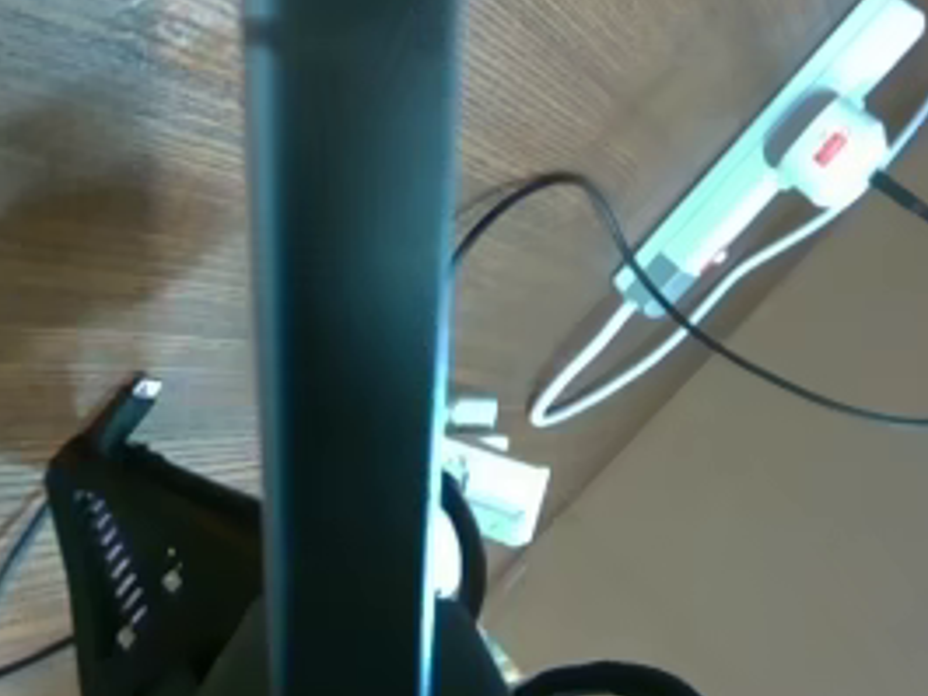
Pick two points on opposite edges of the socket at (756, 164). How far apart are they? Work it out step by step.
Physical span ≈ 18.6 cm
Edges: (653, 278), (905, 2)
Span in pixels = sqrt((905 - 653)^2 + (278 - 2)^2) = 374 px
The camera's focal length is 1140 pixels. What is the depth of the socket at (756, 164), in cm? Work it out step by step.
Depth = focal length * physical span / span in pixels = 1140 * 18.6 / 374 = 56.7 cm
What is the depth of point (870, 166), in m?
0.554
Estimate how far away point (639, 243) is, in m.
0.588
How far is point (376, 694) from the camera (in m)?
0.061
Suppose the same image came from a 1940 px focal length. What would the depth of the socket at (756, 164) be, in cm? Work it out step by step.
Depth = focal length * physical span / span in pixels = 1940 * 18.6 / 374 = 96.5 cm
